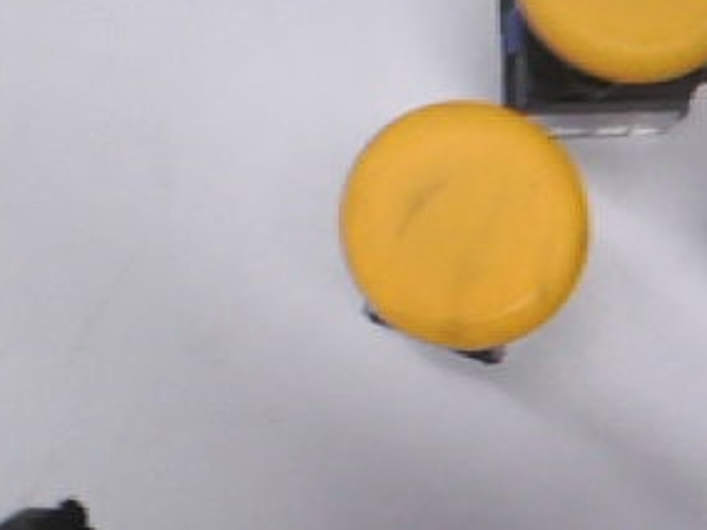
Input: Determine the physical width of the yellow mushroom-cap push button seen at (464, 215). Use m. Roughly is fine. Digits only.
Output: 0.04
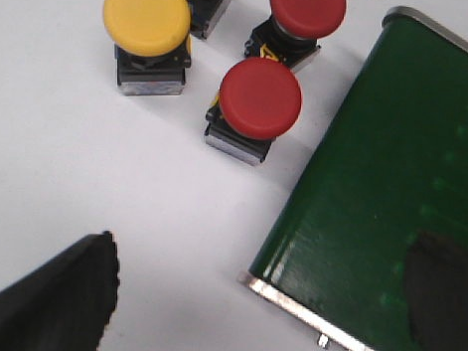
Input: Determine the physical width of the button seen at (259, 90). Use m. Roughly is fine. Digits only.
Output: 0.04
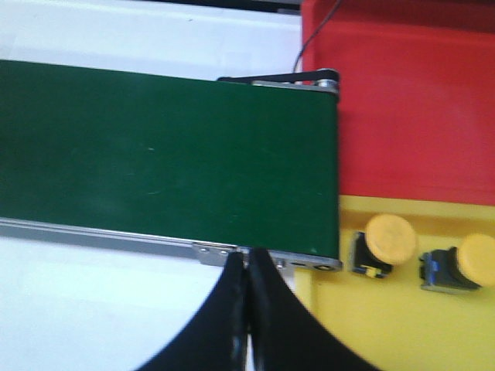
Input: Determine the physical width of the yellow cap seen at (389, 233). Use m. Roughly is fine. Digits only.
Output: 0.04
